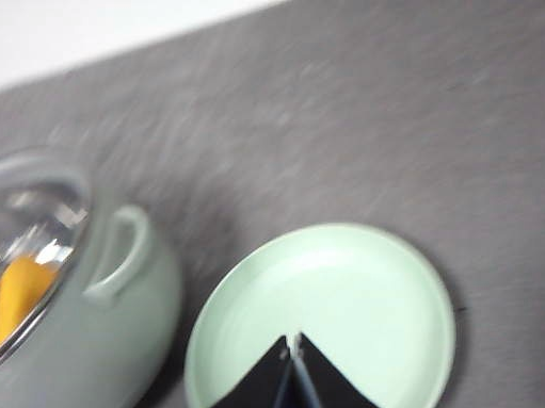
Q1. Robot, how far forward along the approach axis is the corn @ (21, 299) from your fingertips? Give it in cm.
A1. 24.2

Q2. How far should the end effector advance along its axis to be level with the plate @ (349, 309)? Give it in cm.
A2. 21.9

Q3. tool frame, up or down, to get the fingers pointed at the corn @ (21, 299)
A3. down

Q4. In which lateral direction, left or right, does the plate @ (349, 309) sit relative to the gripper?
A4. right

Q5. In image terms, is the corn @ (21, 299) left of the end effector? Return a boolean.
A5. true

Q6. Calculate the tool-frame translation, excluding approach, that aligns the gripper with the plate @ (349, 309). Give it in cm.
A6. 4.4 to the right / 10.4 down

